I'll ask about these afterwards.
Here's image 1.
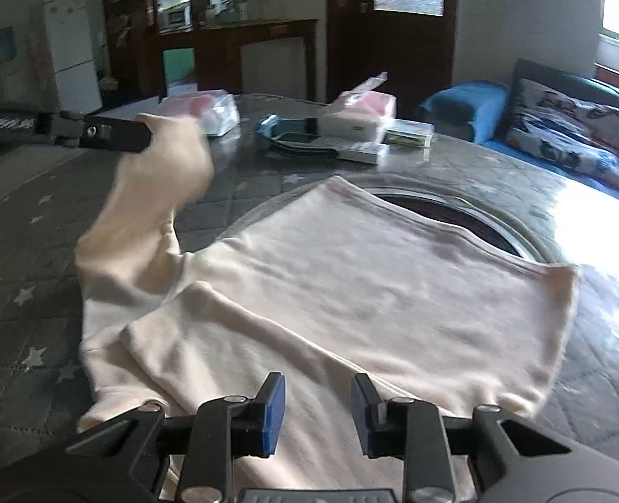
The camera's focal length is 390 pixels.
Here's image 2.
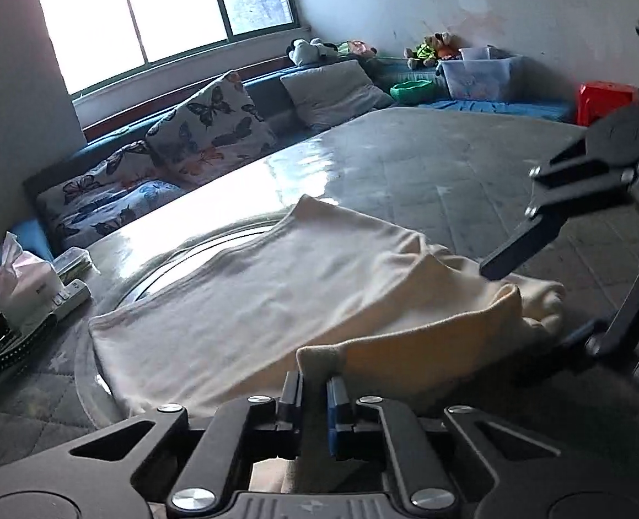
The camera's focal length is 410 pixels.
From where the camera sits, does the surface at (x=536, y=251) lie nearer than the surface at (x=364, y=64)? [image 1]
yes

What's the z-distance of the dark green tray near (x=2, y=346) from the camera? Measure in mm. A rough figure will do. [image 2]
Close to 350 millimeters.

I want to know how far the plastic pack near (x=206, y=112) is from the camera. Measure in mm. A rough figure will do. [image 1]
Somewhere near 575 millimeters.

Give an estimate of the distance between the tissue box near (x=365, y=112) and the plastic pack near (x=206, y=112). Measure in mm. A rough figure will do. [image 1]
My estimate is 246 millimeters.

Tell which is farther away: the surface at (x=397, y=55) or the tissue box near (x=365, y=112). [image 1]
The surface at (x=397, y=55) is further away.

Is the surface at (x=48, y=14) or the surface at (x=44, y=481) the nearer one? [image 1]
Looks like the surface at (x=44, y=481).

